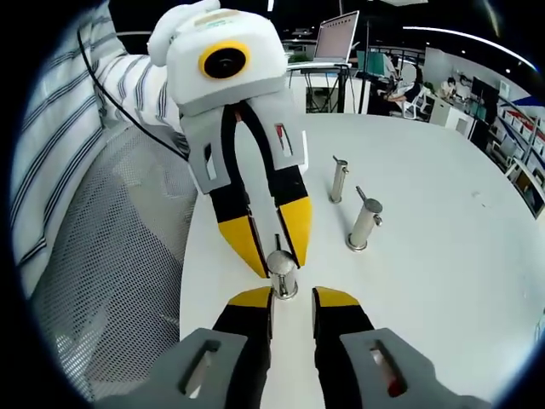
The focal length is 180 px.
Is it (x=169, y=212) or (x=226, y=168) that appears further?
(x=169, y=212)

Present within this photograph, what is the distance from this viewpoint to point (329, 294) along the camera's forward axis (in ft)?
0.32

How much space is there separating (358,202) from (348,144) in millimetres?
190

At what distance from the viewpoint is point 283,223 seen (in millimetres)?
117

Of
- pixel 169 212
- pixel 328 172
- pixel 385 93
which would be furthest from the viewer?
pixel 385 93

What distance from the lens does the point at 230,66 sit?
0.07m

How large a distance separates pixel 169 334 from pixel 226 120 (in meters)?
0.24

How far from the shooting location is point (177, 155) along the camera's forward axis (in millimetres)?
277

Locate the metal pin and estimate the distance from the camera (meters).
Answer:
(283, 271), 0.118 meters

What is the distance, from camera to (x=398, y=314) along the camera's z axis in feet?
0.44

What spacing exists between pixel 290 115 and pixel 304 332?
183 millimetres

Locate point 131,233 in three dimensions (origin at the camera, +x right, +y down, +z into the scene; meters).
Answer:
(-0.198, 0.032, 0.171)

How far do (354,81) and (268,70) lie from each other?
2.05 metres

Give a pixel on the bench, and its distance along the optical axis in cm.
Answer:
(427, 256), 17.6 cm

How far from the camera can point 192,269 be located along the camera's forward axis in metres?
0.19

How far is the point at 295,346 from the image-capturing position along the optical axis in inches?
5.08

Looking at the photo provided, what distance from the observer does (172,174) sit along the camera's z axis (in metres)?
0.26

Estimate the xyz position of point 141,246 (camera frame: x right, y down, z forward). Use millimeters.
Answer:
(-184, 49, 177)

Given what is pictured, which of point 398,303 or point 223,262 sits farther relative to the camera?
point 223,262
